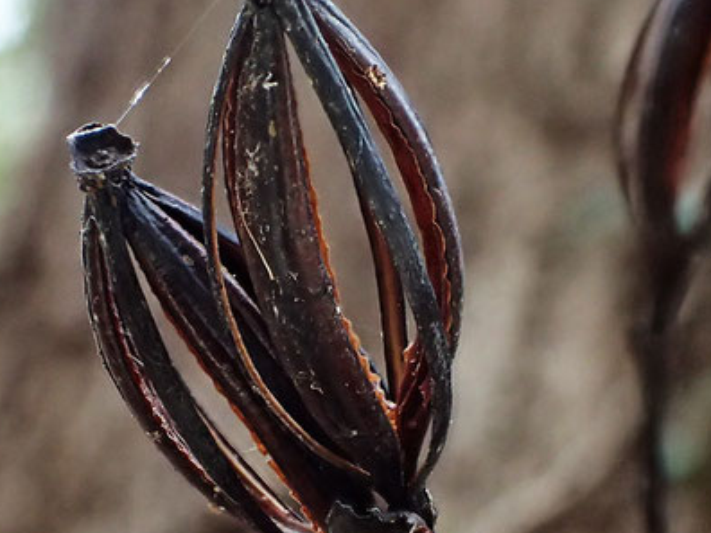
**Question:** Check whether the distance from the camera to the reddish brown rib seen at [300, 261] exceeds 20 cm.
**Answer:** nope

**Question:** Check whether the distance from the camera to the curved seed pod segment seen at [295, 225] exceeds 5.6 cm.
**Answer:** yep

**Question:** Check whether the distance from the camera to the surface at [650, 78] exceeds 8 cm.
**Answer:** yep

